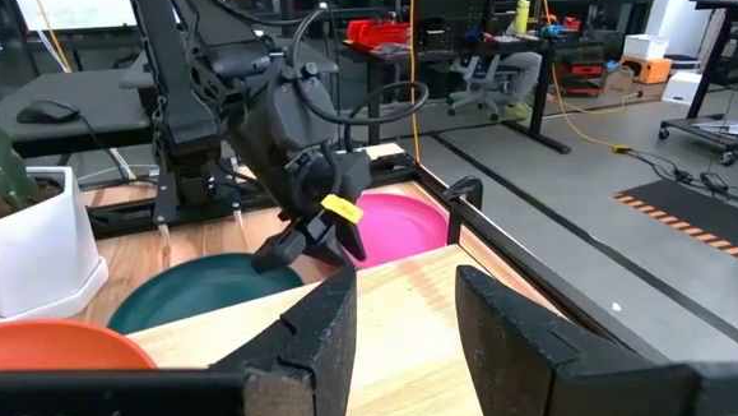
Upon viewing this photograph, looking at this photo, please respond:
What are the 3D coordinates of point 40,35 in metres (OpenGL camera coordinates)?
(-1.888, 0.991, -2.381)

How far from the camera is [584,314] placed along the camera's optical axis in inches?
17.19

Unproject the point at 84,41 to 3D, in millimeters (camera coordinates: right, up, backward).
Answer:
(-1858, 1087, -2708)

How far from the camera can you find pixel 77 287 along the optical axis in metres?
0.474

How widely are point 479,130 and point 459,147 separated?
0.449 metres

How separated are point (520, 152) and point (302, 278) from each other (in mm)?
3001

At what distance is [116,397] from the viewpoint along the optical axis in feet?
0.116

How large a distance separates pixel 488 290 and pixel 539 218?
2.445 m

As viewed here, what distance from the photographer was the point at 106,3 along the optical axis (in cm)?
246.4

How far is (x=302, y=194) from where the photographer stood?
41.4cm

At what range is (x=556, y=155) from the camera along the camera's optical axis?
3.160 m

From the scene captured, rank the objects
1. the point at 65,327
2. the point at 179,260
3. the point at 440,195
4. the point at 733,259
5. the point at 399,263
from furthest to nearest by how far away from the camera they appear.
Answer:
the point at 733,259
the point at 440,195
the point at 179,260
the point at 399,263
the point at 65,327

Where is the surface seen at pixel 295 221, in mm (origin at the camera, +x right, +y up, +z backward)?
(-77, -14, -435)

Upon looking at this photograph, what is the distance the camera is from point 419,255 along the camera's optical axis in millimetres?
311

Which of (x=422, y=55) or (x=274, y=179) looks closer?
(x=274, y=179)

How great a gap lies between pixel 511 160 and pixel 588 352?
3.203 metres

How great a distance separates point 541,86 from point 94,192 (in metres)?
3.267

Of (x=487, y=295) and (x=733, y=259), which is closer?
(x=487, y=295)

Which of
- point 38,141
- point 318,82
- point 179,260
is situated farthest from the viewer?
point 38,141

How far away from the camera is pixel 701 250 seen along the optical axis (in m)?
2.049

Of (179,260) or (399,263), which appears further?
(179,260)

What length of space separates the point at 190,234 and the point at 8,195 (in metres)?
0.232

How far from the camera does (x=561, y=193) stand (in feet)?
8.592
